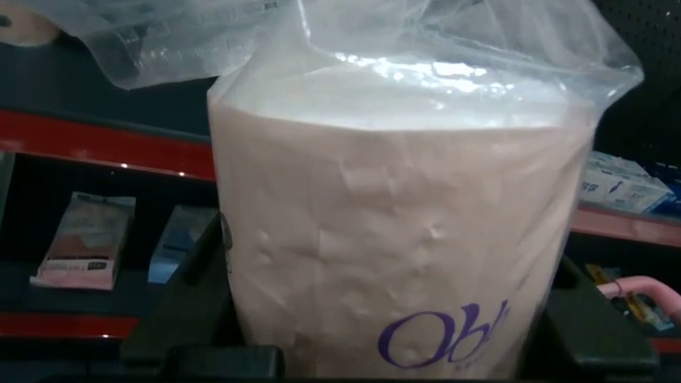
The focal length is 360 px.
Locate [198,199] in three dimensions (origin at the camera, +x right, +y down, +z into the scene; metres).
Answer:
(-0.295, 0.017, 0.741)

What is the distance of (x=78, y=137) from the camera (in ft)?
1.07

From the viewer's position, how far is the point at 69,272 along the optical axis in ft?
1.89

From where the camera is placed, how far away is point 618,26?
0.64m

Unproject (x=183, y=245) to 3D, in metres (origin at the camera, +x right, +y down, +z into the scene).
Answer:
(-0.289, 0.100, 0.655)

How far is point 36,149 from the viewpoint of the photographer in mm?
319

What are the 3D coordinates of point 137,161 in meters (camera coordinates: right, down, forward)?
(-0.196, -0.029, 0.342)

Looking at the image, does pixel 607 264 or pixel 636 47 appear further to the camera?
pixel 607 264

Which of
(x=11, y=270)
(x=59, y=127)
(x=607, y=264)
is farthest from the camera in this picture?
(x=607, y=264)

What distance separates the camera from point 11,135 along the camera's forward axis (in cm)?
31.4

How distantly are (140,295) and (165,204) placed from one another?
19.4 centimetres

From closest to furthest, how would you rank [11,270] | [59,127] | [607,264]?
[59,127], [11,270], [607,264]

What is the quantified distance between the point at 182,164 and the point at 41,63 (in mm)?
194

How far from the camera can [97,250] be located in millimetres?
606

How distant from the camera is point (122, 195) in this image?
0.71 metres

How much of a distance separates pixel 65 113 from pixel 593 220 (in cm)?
67.1

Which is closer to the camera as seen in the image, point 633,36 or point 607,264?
point 633,36

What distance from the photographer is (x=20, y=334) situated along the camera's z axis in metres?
0.55

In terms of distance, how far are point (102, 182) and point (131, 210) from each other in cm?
8.7

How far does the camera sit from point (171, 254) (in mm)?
638

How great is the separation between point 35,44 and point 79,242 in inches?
13.76

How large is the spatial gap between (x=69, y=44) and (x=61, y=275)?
37.5 cm

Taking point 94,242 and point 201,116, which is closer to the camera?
point 201,116
